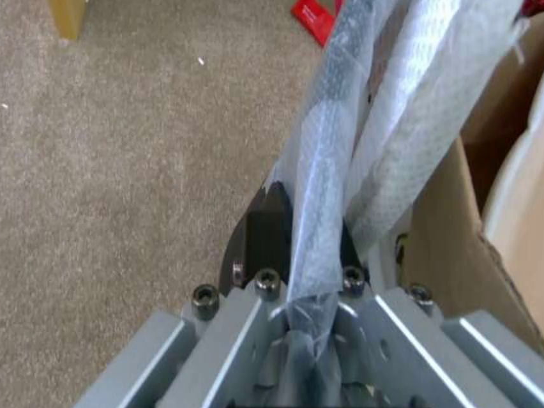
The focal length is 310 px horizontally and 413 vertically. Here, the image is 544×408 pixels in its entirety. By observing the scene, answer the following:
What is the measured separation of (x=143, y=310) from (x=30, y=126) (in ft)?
0.79

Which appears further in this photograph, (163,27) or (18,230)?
(163,27)

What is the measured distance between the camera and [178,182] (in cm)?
41.7

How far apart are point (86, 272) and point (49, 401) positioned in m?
0.10

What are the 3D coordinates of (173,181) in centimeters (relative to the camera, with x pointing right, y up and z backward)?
(-13.3, 2.3, -41.5)

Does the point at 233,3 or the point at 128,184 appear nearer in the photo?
the point at 128,184

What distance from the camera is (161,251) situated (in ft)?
1.24

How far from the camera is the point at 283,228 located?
0.12m

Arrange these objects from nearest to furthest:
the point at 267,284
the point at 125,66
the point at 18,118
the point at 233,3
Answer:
the point at 267,284 → the point at 18,118 → the point at 125,66 → the point at 233,3

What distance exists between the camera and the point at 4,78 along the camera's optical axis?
0.40 meters

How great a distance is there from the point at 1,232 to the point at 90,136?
132 millimetres

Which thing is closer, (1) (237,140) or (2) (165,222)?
(2) (165,222)

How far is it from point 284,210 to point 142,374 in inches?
2.70

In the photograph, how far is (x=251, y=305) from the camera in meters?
0.09

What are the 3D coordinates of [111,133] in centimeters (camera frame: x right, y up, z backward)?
(-22.1, 7.2, -41.7)

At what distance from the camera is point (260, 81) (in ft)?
1.70

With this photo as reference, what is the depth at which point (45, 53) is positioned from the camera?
0.43 metres

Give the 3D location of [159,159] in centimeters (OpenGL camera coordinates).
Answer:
(-15.5, 4.6, -42.1)

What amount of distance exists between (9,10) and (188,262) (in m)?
0.40

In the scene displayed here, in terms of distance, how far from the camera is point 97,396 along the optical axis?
0.06 m

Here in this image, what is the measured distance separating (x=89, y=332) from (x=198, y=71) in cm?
32.2

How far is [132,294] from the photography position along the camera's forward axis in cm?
35.2

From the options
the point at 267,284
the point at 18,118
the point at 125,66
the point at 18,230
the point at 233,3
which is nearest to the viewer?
the point at 267,284
